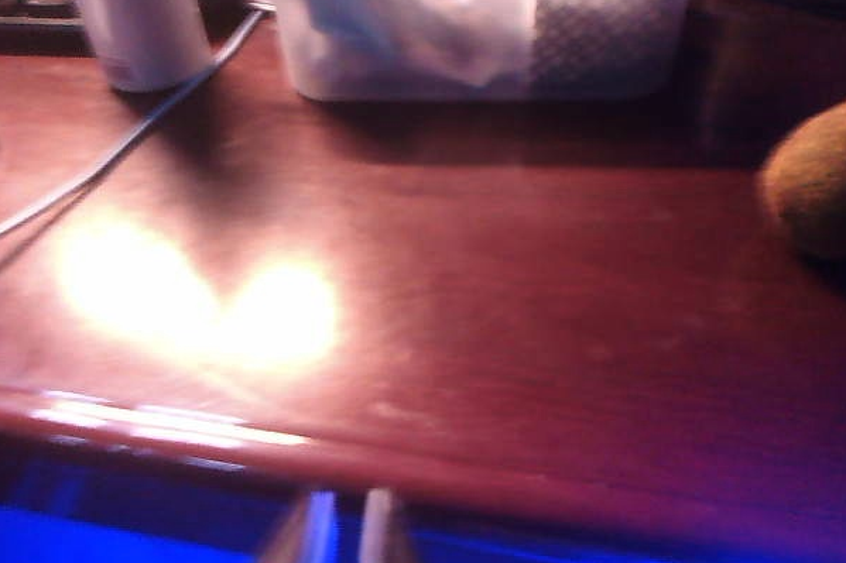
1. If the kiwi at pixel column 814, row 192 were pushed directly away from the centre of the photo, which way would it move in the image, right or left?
right
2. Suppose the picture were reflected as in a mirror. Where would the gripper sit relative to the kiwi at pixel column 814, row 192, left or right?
right
